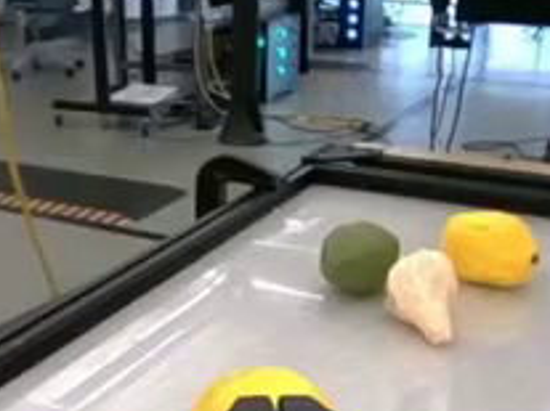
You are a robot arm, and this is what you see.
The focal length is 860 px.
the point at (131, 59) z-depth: 5.5 m
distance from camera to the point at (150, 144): 4.5 m
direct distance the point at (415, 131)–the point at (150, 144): 1.3 m
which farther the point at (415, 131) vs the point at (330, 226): the point at (415, 131)
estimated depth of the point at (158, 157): 4.2 m
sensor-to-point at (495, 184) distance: 0.8 m
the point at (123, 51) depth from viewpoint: 5.2 m
